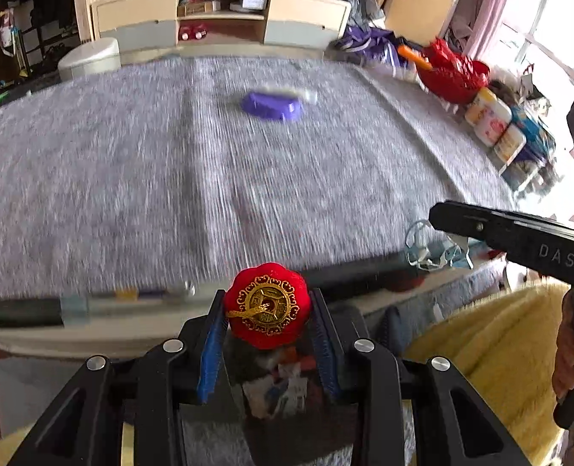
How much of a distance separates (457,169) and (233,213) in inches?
13.00

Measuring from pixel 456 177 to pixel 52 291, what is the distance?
0.464 metres

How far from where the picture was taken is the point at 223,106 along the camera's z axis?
28.3cm

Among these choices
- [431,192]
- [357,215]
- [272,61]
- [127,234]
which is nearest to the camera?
[127,234]

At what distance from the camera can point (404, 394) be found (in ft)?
0.208

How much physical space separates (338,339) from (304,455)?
0.313m

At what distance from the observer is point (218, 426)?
1.291 feet

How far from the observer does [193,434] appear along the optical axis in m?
0.372

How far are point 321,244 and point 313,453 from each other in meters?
0.281

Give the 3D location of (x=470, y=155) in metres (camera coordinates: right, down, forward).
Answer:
(0.328, -0.135, 0.367)

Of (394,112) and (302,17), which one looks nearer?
(394,112)

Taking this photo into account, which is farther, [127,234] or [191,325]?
[127,234]

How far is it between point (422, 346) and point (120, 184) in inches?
19.18

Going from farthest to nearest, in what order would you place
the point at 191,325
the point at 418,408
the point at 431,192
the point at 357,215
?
the point at 431,192
the point at 357,215
the point at 191,325
the point at 418,408

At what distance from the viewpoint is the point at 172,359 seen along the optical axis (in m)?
0.066

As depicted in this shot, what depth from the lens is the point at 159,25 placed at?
95.5 centimetres

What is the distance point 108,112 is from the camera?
0.810ft

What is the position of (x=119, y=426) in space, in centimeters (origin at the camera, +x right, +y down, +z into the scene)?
(-4.8, 5.7, 4.9)

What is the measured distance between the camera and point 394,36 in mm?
1286

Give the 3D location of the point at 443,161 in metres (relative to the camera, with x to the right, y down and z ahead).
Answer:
(0.227, -0.102, 0.321)

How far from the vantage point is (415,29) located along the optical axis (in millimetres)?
1260

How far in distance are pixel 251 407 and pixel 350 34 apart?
6.062 feet
